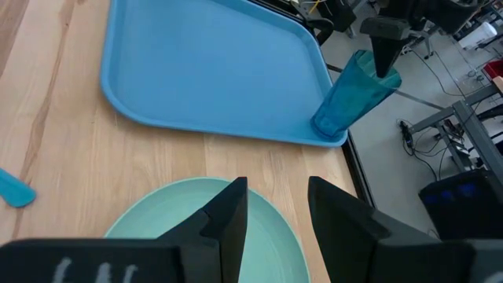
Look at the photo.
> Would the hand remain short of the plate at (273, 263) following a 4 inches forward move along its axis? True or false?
True.
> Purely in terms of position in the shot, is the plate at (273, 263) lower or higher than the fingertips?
In the shot, the plate at (273, 263) appears lower than the fingertips.
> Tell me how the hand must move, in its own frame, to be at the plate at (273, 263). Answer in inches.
Using the gripper's own axes, the move from the fingertips to the plate at (273, 263) is 0.6 inches right, 7.8 inches down and 5.8 inches forward.
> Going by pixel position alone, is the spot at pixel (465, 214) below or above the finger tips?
The spot at pixel (465, 214) appears below the finger tips in the picture.
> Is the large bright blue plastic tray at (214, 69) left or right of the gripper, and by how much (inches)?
Roughly 3.0 inches left for the large bright blue plastic tray at (214, 69).
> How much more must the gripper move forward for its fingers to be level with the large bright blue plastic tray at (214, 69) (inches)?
Approx. 14.0 inches.
